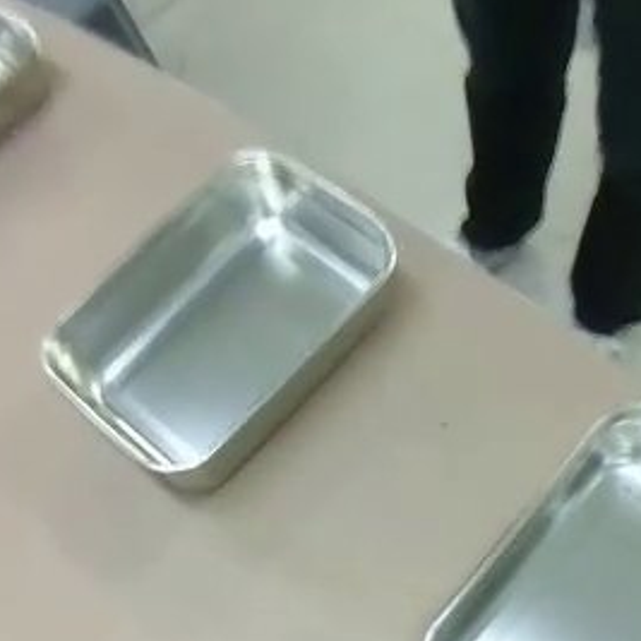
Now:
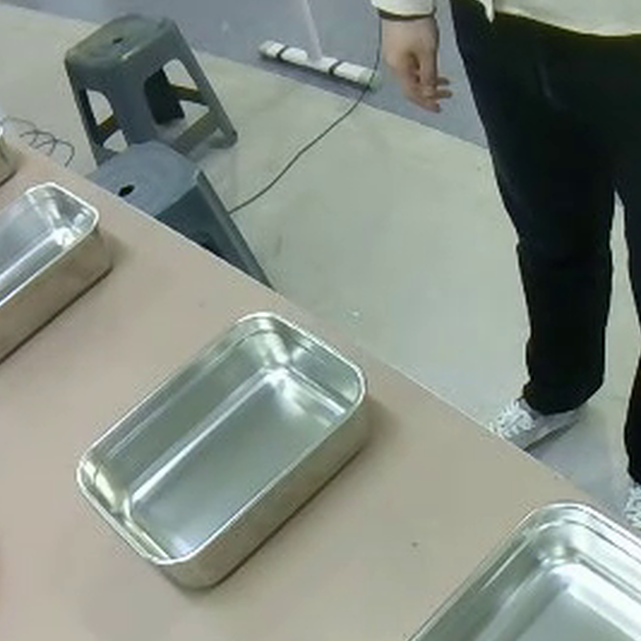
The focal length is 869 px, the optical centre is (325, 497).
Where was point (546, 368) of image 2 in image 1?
[488, 203]
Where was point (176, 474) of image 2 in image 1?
[154, 349]
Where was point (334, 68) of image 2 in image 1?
out of view
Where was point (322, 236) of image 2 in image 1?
[236, 54]
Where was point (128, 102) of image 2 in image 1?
out of view
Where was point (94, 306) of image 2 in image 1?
[33, 144]
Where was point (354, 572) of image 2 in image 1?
[382, 470]
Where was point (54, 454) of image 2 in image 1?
out of view
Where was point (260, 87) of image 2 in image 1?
out of view
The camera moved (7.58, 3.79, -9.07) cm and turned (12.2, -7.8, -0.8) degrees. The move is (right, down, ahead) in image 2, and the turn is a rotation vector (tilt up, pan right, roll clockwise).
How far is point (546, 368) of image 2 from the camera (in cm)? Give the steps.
In image 1: (488, 203)
Lens distortion: too large to triangulate
Depth ≈ 144.8 cm
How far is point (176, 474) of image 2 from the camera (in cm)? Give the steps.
In image 1: (154, 349)
Lens distortion: small
Corrected for the turn = (154, 349) rotated by (-12.2, 7.8, 0.8) degrees = (277, 535)
Parallax in x = 277 − 176 = 101 px
Pixels from centre = 277 − 325 = -48 px
Depth = (focal length × move right − pixels from centre × move ahead) ÷ parallax = (869 × 7.58 − (-48) × (-9.07)) ÷ 101 = (6587.02 − 435.36) ÷ 101 = 6151.66 ÷ 101 = 60.9 cm
